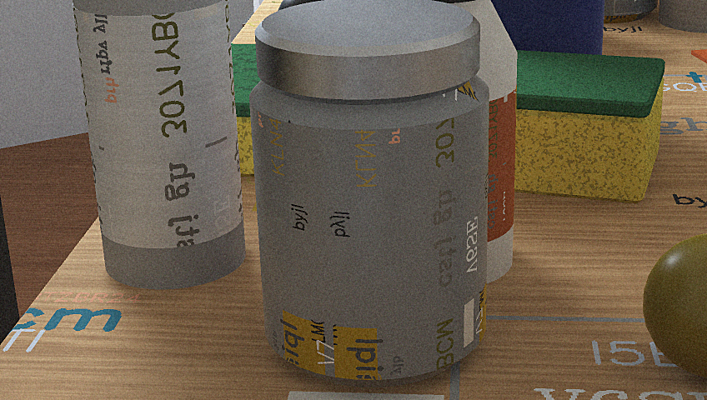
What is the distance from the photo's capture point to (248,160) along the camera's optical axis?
473mm

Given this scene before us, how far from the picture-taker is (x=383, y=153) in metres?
0.291

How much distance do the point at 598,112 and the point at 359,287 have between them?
6.39 inches

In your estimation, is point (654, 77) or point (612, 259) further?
point (654, 77)

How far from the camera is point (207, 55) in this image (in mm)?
363

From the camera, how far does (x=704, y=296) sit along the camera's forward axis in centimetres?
30.2

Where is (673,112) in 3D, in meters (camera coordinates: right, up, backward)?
(0.149, 0.041, -0.540)

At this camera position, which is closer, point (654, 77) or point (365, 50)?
point (365, 50)

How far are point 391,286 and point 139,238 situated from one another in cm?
10.9

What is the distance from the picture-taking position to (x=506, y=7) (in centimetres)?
49.5

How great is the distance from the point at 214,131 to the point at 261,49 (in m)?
0.076

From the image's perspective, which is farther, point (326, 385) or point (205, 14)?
point (205, 14)

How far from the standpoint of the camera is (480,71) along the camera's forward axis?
0.352 metres

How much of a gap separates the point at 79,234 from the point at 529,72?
7.840 feet

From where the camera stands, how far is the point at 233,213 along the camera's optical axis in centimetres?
38.9

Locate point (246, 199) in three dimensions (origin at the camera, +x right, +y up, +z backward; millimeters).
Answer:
(-42, 0, -455)

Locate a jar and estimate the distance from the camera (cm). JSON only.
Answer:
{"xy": [371, 187], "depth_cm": 29.4}

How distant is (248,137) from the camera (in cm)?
47.0
